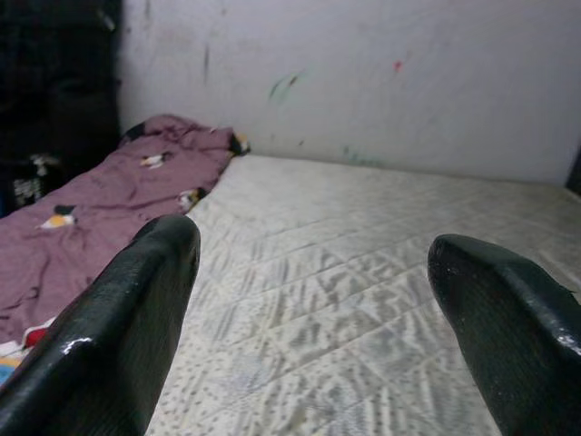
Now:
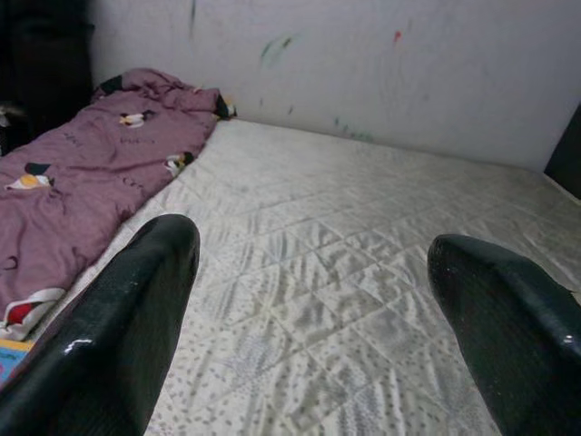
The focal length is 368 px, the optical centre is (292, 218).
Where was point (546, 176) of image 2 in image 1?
[566, 190]
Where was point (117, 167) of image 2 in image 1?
[134, 204]
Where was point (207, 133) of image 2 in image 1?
[220, 169]
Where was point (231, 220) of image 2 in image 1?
[237, 248]
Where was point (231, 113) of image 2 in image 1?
[244, 150]
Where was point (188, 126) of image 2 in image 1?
[203, 164]
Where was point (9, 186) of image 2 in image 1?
[39, 226]
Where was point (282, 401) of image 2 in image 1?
[270, 419]
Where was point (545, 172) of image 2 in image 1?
[566, 186]
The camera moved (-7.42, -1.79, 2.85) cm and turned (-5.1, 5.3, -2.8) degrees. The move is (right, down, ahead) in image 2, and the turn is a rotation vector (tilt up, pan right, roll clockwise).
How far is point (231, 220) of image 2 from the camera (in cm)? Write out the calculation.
Match in image 1: (237, 248)
Lens distortion: small
With the camera's turn undone = (237, 248) rotated by (5.1, -5.3, 2.8) degrees = (201, 212)
Parallax in x = 201 − 231 = -30 px
Pixels from centre = 201 − 292 = -91 px
Depth = (focal length × move right − pixels from centre × move ahead) / parallax = (368 × (-7.42) − (-91) × 2.85) / (-30) = (-2730.56 − (-259.35)) / (-30) = -2471.21 / (-30) = 82.4 cm
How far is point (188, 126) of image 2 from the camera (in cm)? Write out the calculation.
Match in image 1: (203, 164)
Lens distortion: small
With the camera's turn undone = (203, 164) rotated by (5.1, -5.3, 2.8) degrees = (168, 123)
Parallax in x = 168 − 188 = -20 px
Pixels from centre = 168 − 292 = -124 px
Depth = (focal length × move right − pixels from centre × move ahead) / parallax = (368 × (-7.42) − (-124) × 2.85) / (-20) = (-2730.56 − (-353.4)) / (-20) = -2377.16 / (-20) = 118.9 cm
